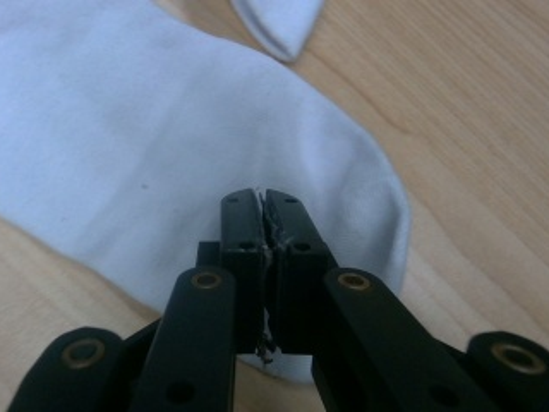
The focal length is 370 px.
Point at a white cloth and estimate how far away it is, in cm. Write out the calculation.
Position in the image: (91, 117)
Edges: (72, 258), (188, 27)
Span in the image = sqrt((188 - 72)**2 + (258 - 27)**2) = 258 px
Actual span ~ 8.3 cm
Depth = focal length * actual span / span in the image = 370 * 8.3 / 258 = 11.9 cm
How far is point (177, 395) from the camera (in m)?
0.049
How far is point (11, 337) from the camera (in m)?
0.099
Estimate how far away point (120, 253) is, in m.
0.108
